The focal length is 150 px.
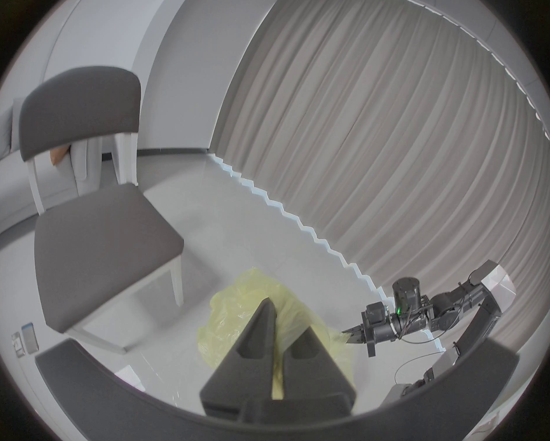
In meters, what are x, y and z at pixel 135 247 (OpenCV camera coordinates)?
(-0.310, 0.060, 0.260)

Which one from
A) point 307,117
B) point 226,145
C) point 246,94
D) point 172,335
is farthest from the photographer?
point 226,145

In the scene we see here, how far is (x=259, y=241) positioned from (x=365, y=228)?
0.928 metres

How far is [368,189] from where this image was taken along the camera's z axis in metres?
1.141

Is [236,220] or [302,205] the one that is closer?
[236,220]

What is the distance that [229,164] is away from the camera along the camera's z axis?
1.796 meters

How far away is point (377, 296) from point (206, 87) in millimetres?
2804

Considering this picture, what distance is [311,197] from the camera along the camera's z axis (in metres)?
1.441

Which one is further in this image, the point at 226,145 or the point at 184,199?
the point at 226,145

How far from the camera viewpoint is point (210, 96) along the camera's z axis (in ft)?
4.515

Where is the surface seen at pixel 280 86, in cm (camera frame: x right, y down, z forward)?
(5.4, -129.6, 117.1)

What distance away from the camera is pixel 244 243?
1022 mm

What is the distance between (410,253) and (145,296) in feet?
5.840

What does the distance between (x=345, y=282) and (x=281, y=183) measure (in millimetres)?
1093

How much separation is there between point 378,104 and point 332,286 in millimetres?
1452

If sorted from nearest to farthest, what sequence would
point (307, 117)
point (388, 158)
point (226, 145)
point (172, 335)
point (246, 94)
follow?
point (172, 335)
point (388, 158)
point (307, 117)
point (246, 94)
point (226, 145)

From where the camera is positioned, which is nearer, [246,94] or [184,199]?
[184,199]

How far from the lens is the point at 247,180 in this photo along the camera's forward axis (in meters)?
1.731

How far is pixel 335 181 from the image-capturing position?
1.219 metres

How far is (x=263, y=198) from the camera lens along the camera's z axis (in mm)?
1638

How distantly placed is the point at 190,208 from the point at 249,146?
0.991 metres

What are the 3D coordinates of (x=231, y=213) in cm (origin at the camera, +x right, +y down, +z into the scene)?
(-34.8, -5.7, 120.6)

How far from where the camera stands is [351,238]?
1310 millimetres
